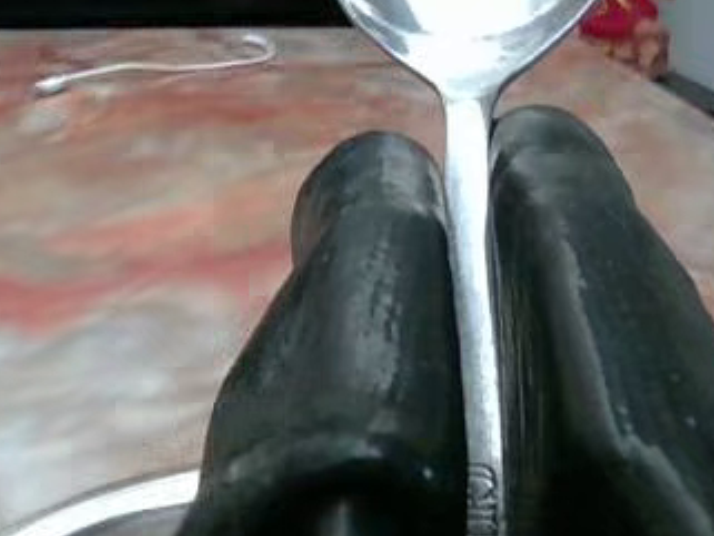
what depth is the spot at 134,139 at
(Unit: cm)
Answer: 61.7
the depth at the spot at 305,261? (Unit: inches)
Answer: 3.1
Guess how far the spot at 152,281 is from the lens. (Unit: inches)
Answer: 16.8
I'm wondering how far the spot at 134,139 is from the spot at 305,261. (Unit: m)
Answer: 0.564
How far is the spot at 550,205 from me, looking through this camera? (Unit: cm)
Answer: 8.1
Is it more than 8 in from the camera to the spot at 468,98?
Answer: No.
